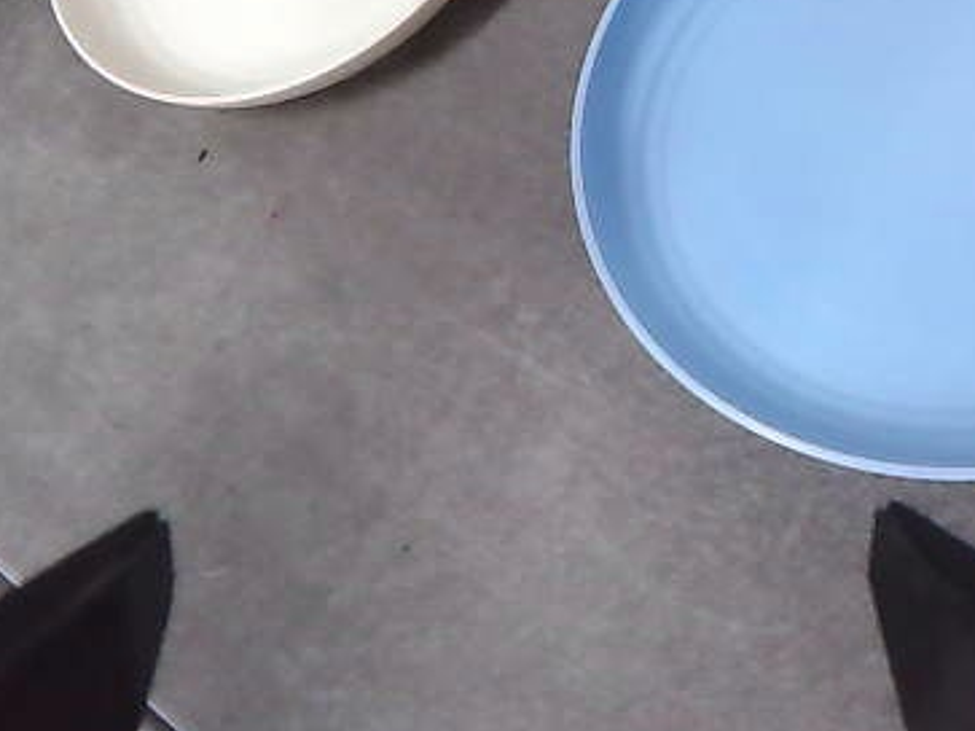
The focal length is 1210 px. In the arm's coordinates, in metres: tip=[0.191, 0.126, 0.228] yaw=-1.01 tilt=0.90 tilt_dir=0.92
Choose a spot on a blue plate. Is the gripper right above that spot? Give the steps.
Blue plate: pixel (968, 124)
Going straight down, the gripper lands at: (858, 725)
Gap right in the picture ≈ 0.048 m
Gap up in the picture ≈ 0.152 m
Picture right, in the arm's axes = (cos(yaw), sin(yaw)) = (cos(-1.01), sin(-1.01)) = (0.532, -0.847)
Picture up, in the arm's axes = (-sin(yaw), cos(yaw)) = (0.847, 0.532)
Move = gap right × picture right + gap up × picture up = 0.048 × (0.532, -0.847) + 0.152 × (0.847, 0.532) = (0.154, 0.040) m
New position = tip + move = (0.191, 0.126) + (0.154, 0.040) = (0.345, 0.166) m
Length of the move = √(0.154² + 0.040²) = 0.159 m
Lined up (within 0.02 m)? 0.159 ≥ 0.02, so no
